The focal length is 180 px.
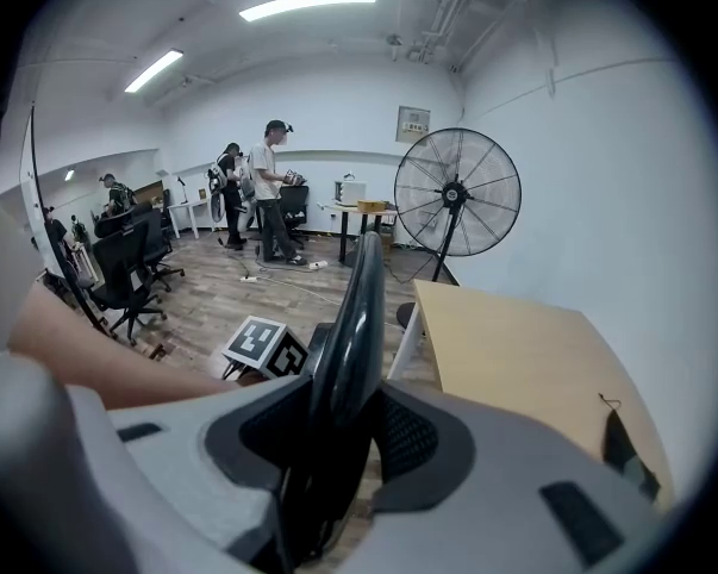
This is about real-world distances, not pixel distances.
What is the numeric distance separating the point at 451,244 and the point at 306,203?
2735 mm

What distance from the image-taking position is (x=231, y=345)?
0.18 m

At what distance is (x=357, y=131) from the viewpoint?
91.19 inches

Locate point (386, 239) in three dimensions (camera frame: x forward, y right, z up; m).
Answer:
(2.960, 0.461, 0.786)

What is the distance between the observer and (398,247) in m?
3.25

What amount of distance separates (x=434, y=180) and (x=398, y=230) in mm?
2117

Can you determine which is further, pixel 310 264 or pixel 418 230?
pixel 310 264

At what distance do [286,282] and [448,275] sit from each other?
85.15 inches

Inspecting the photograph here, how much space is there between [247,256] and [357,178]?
7.189 feet

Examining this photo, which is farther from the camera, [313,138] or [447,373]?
[313,138]

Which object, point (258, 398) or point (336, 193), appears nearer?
point (258, 398)

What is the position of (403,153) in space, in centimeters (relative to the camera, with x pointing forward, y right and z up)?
(245.8, 72.8, 210.3)

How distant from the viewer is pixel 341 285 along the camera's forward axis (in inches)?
77.58

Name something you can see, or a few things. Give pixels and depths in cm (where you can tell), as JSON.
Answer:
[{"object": "standing fan", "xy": [453, 191], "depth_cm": 95.1}, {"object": "curved tube", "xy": [353, 323]}]

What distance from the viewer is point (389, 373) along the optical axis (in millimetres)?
886

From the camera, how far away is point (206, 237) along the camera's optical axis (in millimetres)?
2960

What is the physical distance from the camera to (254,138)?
91.02 inches

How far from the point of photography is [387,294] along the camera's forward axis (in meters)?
1.93
